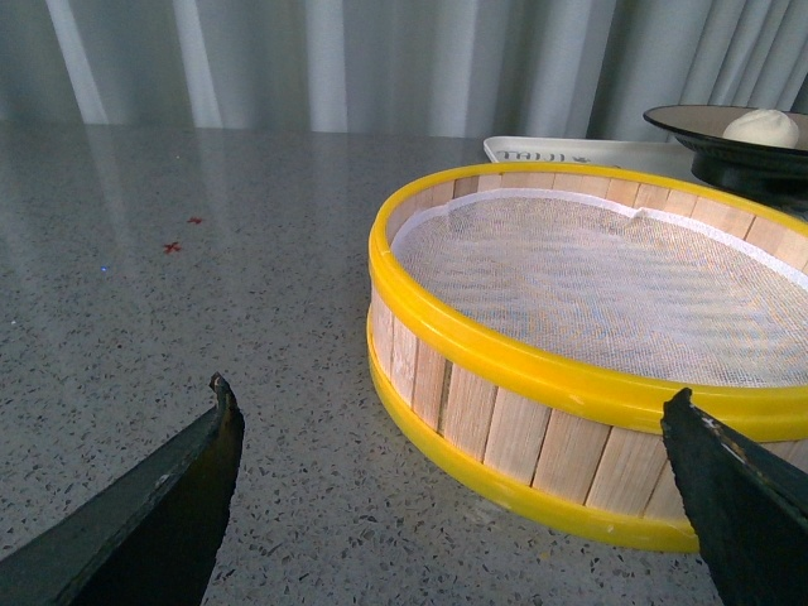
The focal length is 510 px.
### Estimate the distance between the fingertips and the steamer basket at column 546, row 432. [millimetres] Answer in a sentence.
Measured from the fingertips, the steamer basket at column 546, row 432 is 70 millimetres away.

